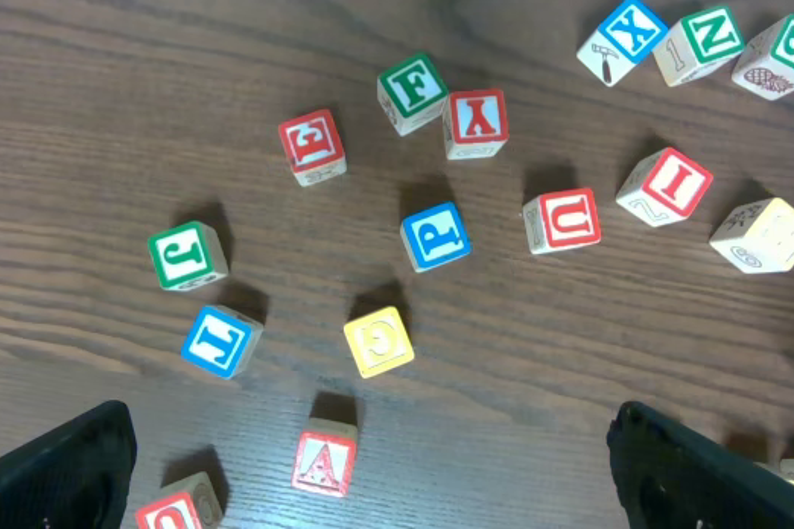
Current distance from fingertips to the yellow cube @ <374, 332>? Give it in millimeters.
approx. 167 mm
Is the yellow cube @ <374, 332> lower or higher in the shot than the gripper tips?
higher
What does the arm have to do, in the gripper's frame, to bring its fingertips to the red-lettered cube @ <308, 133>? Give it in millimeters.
left 32 mm, up 13 mm, forward 203 mm
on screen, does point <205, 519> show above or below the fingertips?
below
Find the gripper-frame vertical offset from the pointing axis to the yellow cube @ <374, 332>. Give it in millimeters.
down 79 mm
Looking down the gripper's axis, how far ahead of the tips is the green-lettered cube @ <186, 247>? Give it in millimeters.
approx. 170 mm
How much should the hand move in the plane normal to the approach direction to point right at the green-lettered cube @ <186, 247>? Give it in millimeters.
left 97 mm, down 40 mm
